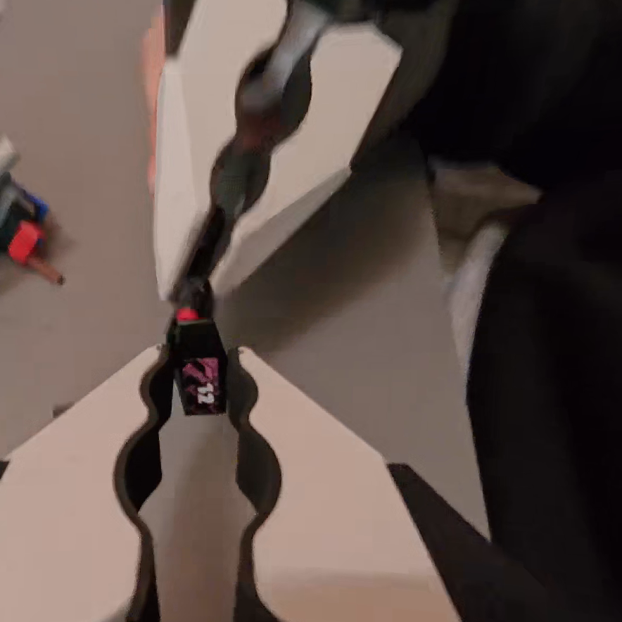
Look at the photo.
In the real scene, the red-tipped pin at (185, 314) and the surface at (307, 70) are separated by 8 centimeters, point to point.
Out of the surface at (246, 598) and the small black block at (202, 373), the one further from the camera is the small black block at (202, 373).
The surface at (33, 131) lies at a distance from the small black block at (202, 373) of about 19 centimeters.
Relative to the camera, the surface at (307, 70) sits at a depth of 19 centimeters.
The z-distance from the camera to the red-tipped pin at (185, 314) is 15 centimeters.
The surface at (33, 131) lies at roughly 27 centimeters from the camera.
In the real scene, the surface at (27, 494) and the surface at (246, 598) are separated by 4 centimeters, point to point.
